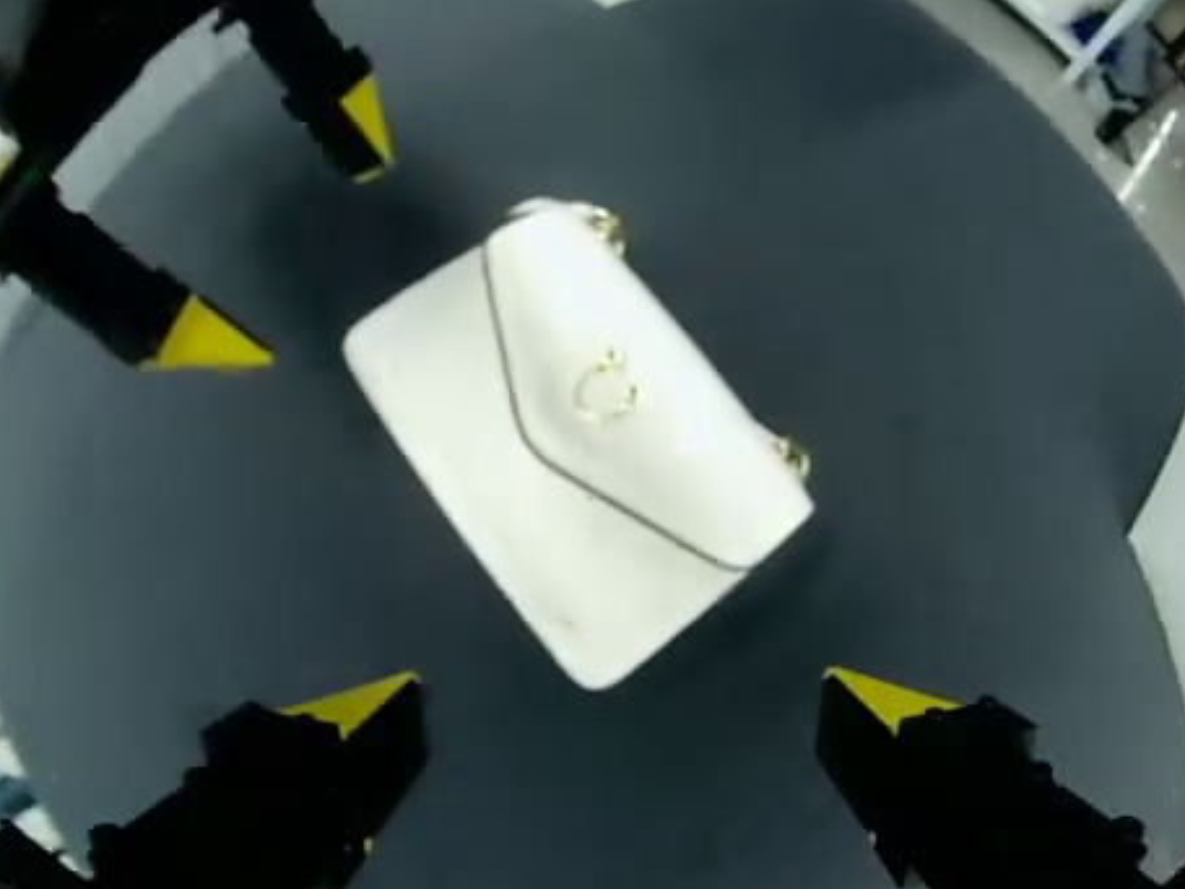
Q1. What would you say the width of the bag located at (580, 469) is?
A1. 13.0 cm.

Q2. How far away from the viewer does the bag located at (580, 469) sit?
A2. 22.6 cm.

